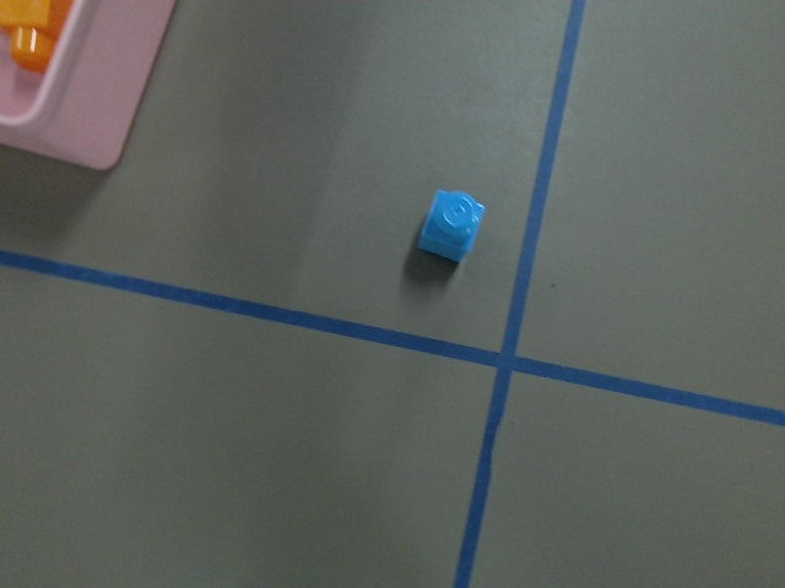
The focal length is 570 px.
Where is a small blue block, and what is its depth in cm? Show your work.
Pixel: (454, 221)
Endpoints: (428, 215), (476, 232)
Span in the image = sqrt((476 - 428)^2 + (232 - 215)^2) = 51 px
Actual span ≈ 3.1 cm
Distance from the camera = focal length * actual span / span in the image = 570 * 3.1 / 51 = 34.6 cm
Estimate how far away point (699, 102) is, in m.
0.400
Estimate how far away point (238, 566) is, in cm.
35.4
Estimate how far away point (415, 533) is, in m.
0.359
